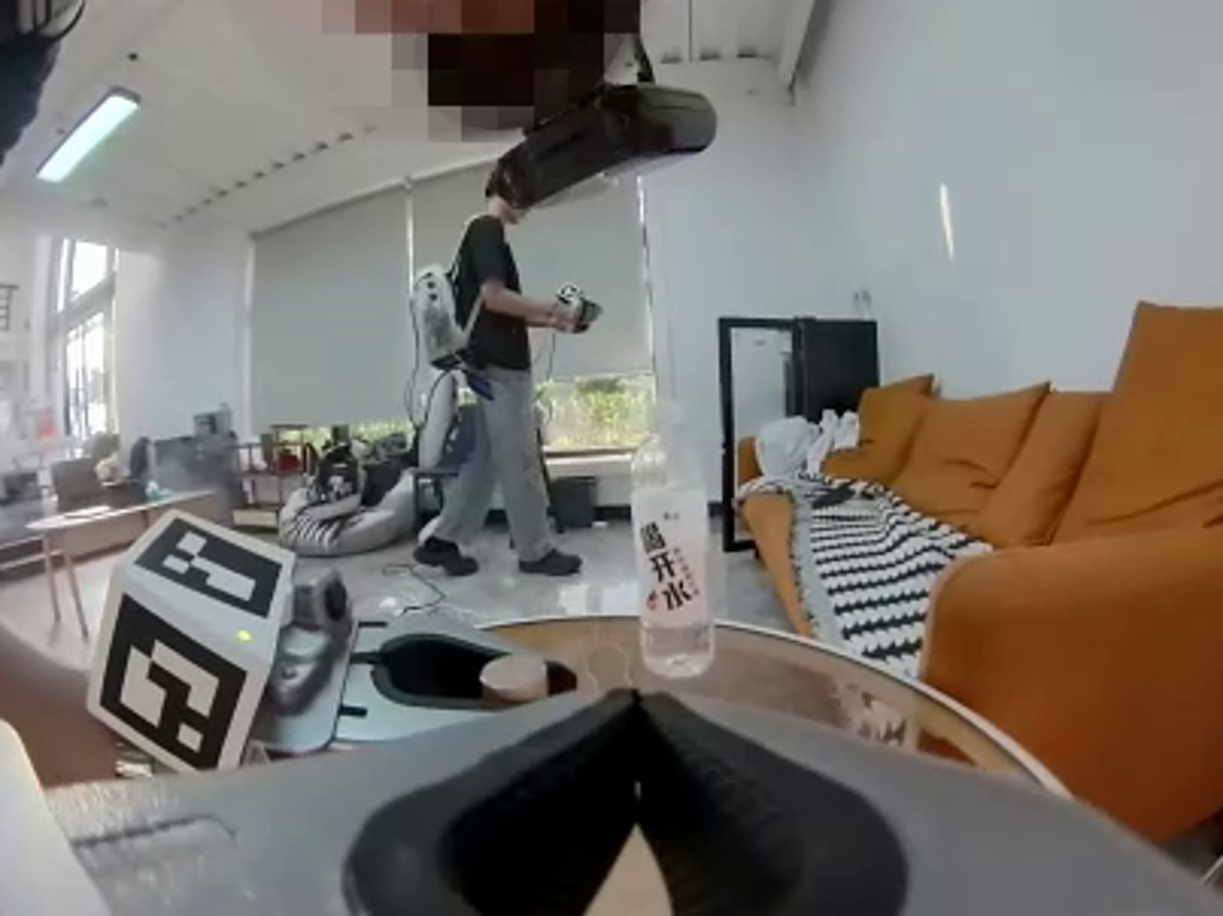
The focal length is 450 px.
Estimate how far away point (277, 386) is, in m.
3.750
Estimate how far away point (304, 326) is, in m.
3.638
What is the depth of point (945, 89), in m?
1.088
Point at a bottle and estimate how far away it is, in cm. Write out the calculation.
Position in the image: (669, 492)
Edge pixels: (636, 543), (709, 538)
Apparent size = √((709 − 636)² + (543 − 538)²) = 73 px
Actual size ≈ 5.9 cm
Distance = focal length × actual size ÷ apparent size = 450 × 5.9 ÷ 73 = 36.4 cm
